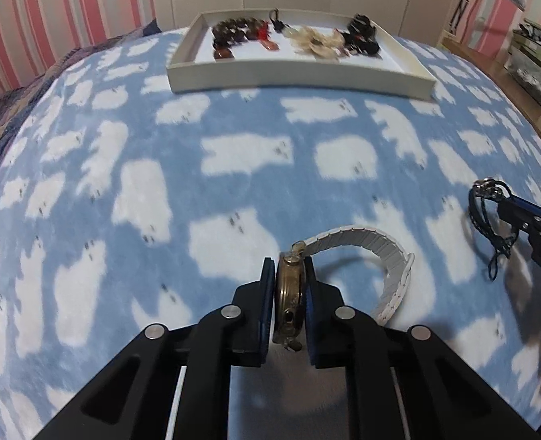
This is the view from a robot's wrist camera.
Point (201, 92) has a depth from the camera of 23.6 centimeters.
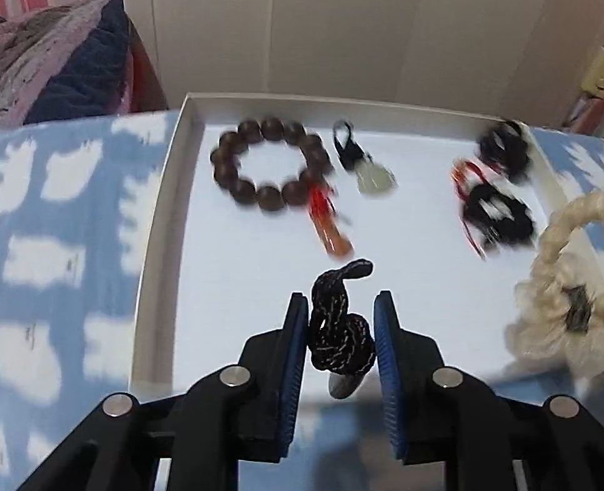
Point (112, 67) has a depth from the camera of 74.8 centimeters.
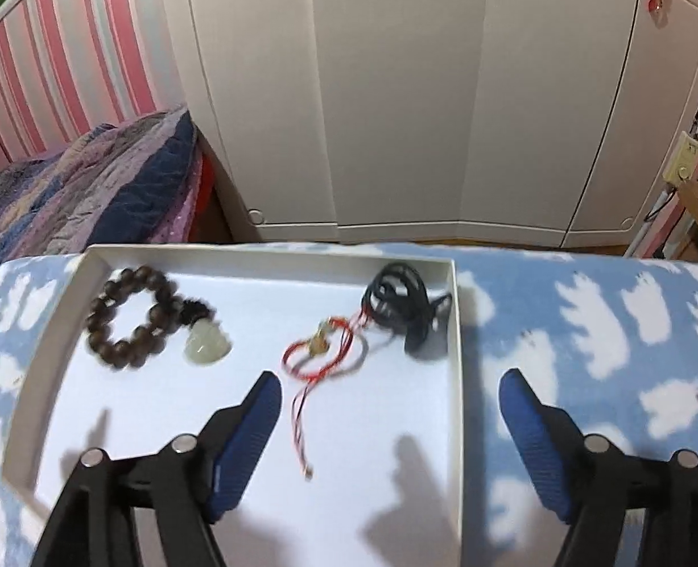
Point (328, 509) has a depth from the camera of 16.5 centimeters.
